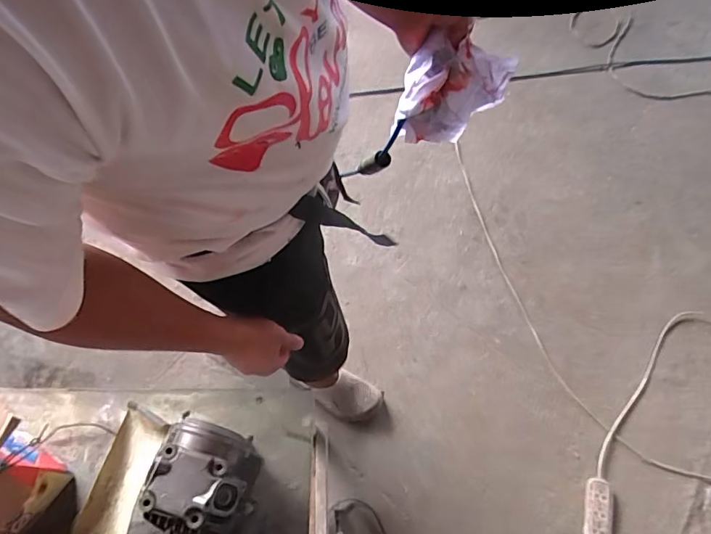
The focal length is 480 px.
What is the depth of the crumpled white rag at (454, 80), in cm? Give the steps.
Endpoints: (469, 37), (427, 141)
True size ~ 15.6 cm
Apparent size = sqrt((469 - 427)**2 + (141 - 37)**2) = 112 px
Distance from the camera = focal length * true size / apparent size = 480 * 15.6 / 112 = 66.9 cm
